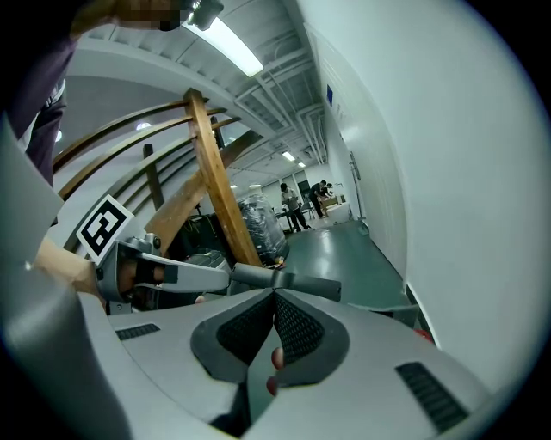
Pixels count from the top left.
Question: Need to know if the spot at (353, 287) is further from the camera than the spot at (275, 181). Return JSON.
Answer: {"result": false}

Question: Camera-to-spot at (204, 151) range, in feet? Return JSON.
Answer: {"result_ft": 3.2}

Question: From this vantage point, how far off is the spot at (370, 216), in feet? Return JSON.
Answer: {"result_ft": 4.4}

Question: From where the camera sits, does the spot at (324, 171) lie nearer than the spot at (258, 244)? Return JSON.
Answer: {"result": false}

